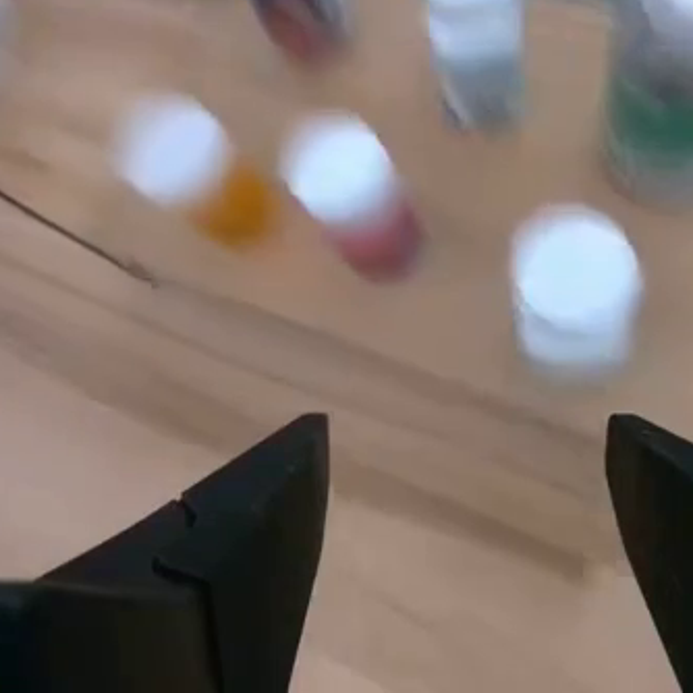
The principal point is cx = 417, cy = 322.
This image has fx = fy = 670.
Determine where the pink bottle lies with respect to the gripper's fingertips, reporting x, y, z in cm with camera axes x right, y down, z forward. (-3.8, -7.7, 14.0)
